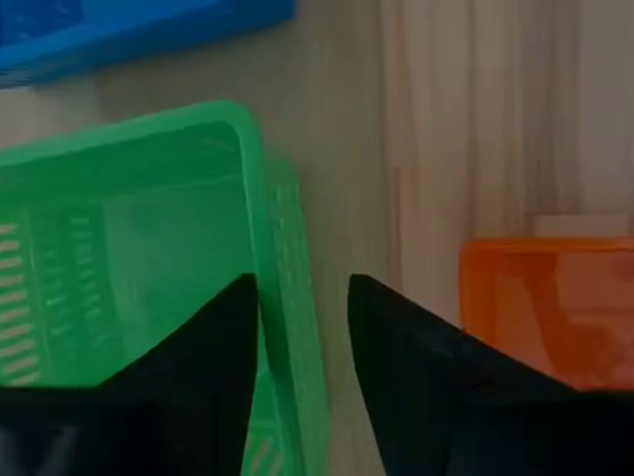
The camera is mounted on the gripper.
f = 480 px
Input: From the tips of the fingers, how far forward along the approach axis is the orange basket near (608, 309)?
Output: 10.6cm
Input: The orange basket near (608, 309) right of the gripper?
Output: yes
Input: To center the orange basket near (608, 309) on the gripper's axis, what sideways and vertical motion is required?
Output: right 15.7cm, then down 6.5cm
